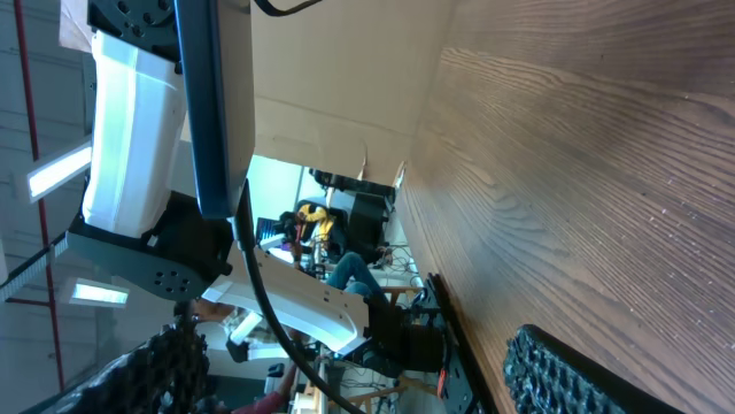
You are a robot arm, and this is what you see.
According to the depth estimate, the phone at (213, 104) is 3.3 inches from the camera.
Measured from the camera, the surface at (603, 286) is 12.5 inches away.
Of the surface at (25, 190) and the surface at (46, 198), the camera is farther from the surface at (46, 198).
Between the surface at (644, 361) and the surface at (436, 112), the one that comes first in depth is the surface at (644, 361).
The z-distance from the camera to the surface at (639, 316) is 11.1 inches.
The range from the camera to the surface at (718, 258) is 9.4 inches.
